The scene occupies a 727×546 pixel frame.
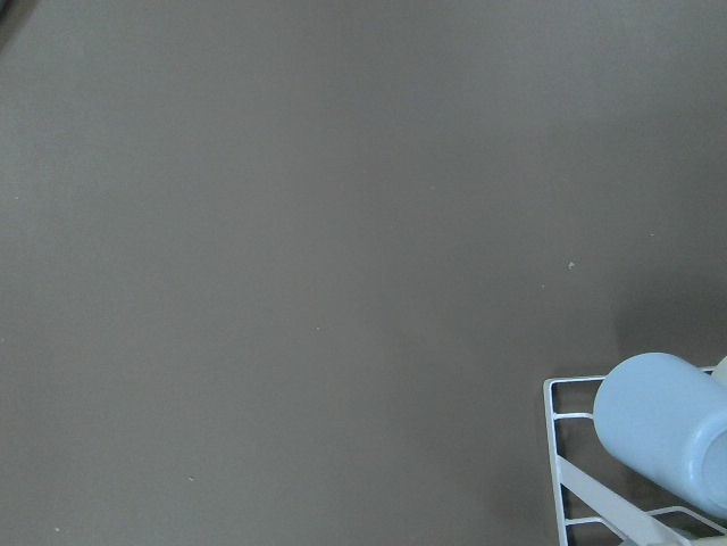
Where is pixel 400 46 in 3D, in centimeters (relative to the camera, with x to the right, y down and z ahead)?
(3.1, -19.5, 44.8)

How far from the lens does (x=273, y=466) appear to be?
16.15 inches

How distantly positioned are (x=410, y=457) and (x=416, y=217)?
190mm

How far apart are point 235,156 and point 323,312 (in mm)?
149

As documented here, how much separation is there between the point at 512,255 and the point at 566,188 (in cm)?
7.1

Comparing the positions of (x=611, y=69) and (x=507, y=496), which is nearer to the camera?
(x=507, y=496)

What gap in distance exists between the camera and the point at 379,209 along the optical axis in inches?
17.03

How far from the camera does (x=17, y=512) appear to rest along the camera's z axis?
0.408 metres

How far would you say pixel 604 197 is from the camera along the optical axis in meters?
0.431

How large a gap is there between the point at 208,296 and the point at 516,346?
249 mm

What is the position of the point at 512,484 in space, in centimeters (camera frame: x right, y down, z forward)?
(11.4, 16.0, 40.6)

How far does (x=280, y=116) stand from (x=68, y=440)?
1.017ft

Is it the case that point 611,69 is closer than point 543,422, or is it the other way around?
point 543,422

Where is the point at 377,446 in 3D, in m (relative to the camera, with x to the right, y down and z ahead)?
(0.011, 0.132, 0.411)

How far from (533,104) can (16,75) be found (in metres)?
0.440

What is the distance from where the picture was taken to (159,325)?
16.69 inches

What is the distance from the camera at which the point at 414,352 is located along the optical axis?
0.419m

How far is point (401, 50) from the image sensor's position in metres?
0.447

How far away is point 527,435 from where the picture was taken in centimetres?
41.1

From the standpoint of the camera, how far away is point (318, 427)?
1.356 feet
